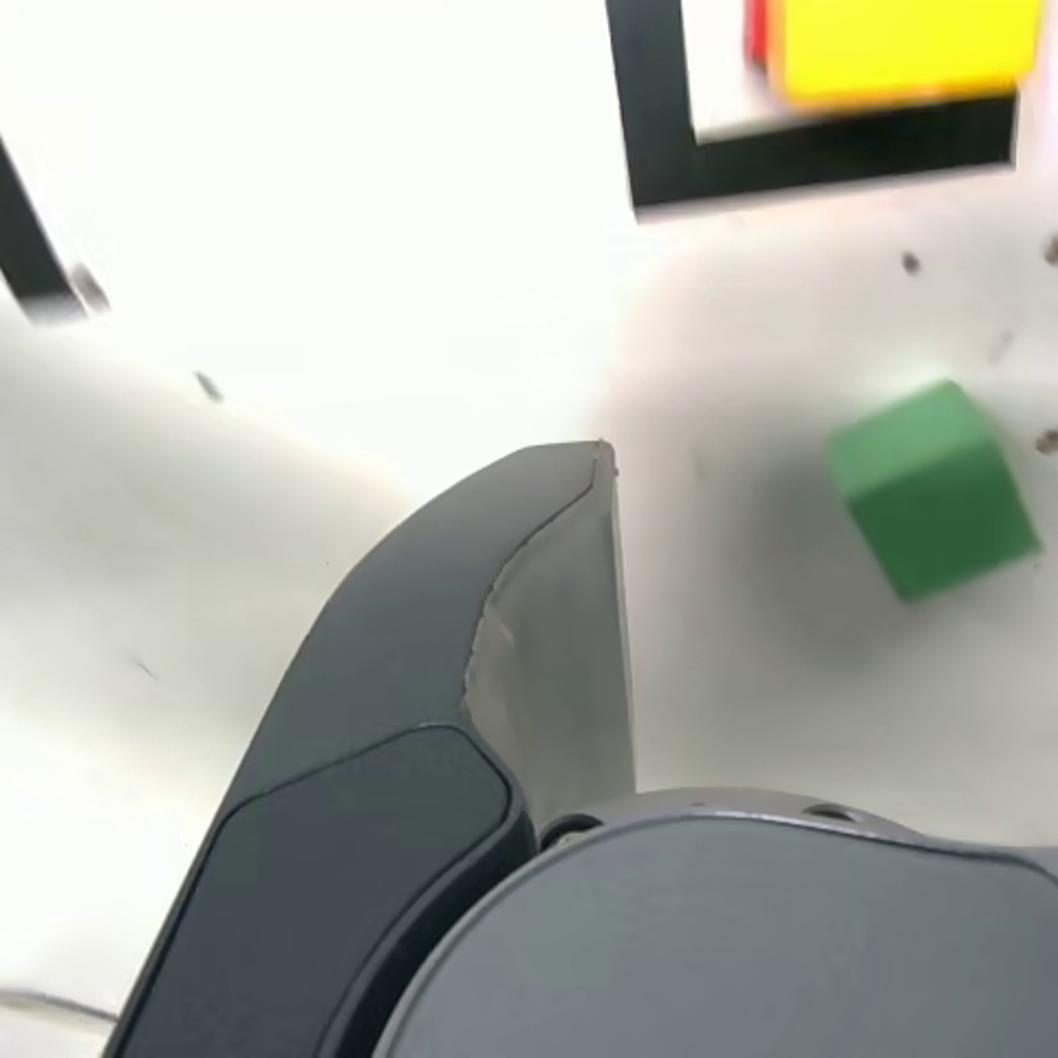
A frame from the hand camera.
Tearing strips off a print of this image starting at its top, which of the green cube at (922,474) or the yellow cube at (838,54) is torn away first?
Answer: the yellow cube
Printing this photo line by line beginning at the top, would the green cube at (922,474) start printing earlier than the yellow cube at (838,54)?
Answer: no
Moving the yellow cube at (838,54) which way, left or right, would make it less off-centre in the picture?
Answer: left
Suppose a leash fixed at the camera lets a toy go as far as the yellow cube at (838,54) at most. Could the toy get to the green cube at (922,474)?
Answer: no
